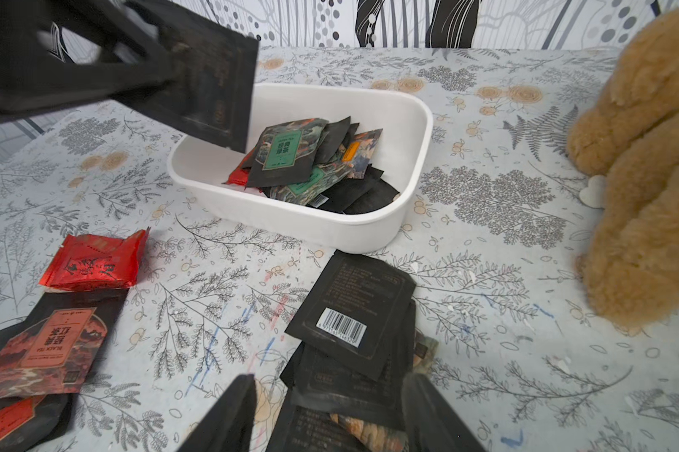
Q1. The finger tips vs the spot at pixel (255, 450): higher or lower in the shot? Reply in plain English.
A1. The finger tips are higher in the shot.

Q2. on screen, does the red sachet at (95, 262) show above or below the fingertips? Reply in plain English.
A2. In the frame, the red sachet at (95, 262) is above the fingertips.

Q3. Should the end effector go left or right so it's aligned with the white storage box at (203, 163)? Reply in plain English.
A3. Left, I think.

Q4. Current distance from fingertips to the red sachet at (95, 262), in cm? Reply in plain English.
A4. Looks like 28.0 cm.

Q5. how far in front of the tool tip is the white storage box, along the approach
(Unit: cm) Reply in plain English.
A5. Roughly 24.9 cm ahead of the tips.

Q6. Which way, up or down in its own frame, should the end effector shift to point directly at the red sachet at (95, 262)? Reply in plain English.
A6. You'd move down.

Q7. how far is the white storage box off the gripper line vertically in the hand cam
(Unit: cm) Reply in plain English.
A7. Go 0.7 cm up.

